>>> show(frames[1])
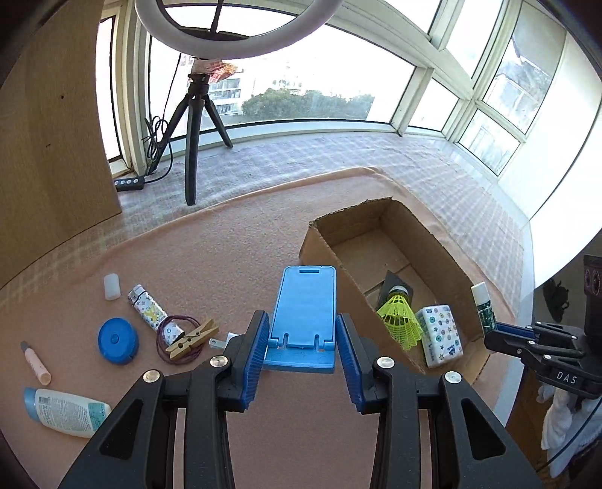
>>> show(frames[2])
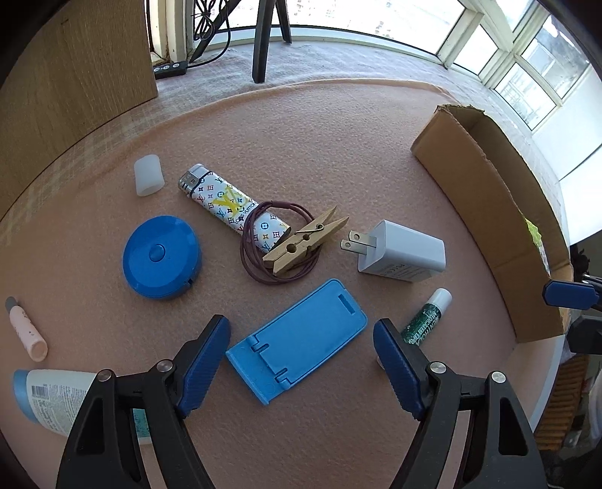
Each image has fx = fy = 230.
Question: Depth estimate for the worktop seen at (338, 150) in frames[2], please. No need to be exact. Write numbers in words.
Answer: nineteen centimetres

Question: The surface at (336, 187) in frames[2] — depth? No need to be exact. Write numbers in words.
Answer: eighteen centimetres

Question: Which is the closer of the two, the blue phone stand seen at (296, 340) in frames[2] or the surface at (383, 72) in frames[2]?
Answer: the blue phone stand seen at (296, 340) in frames[2]

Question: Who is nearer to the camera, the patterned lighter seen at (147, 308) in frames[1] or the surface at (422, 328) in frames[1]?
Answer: the patterned lighter seen at (147, 308) in frames[1]

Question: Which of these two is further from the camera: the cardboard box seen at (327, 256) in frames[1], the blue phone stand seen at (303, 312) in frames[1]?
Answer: the cardboard box

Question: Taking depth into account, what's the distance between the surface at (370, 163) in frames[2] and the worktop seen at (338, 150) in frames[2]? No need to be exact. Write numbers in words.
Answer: three centimetres

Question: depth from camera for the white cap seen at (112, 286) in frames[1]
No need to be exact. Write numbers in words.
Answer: twenty-one centimetres

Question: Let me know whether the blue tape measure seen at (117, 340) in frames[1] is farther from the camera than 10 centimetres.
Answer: yes

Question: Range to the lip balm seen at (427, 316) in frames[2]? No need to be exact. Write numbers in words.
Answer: fourteen centimetres

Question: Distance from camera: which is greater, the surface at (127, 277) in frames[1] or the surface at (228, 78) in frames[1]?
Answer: the surface at (228, 78) in frames[1]

